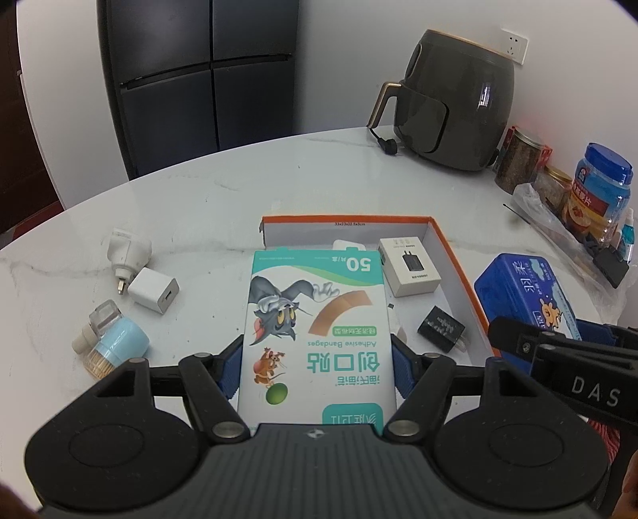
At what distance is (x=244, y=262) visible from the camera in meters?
0.369

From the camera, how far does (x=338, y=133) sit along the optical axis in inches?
25.99

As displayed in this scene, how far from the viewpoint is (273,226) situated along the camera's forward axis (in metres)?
0.362

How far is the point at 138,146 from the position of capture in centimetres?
102.8

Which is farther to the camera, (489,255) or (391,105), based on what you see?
(391,105)

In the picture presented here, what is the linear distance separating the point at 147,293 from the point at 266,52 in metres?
1.273

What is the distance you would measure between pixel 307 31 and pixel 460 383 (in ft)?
4.945

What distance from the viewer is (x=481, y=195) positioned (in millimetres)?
543

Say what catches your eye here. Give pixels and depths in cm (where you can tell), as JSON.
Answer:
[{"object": "white cube charger", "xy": [154, 290], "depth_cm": 29.7}, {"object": "white round plug", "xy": [128, 254], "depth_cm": 30.9}, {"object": "air fryer", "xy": [454, 104], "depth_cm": 47.2}, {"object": "black plug", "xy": [440, 329], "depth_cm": 29.8}, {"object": "orange-rimmed tray", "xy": [458, 260]}, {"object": "white adapter", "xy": [347, 244]}]

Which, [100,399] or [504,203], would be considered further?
[504,203]

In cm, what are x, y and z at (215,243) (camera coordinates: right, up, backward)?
(-13.9, 4.1, -38.8)

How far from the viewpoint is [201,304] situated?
1.059 feet

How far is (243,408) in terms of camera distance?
0.111 meters

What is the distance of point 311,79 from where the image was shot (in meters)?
1.203

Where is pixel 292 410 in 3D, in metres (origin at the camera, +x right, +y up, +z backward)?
(-0.010, -0.055, -0.112)

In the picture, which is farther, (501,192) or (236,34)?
(236,34)

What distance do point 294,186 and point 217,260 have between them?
19.9 centimetres

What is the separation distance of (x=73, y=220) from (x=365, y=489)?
0.599 m
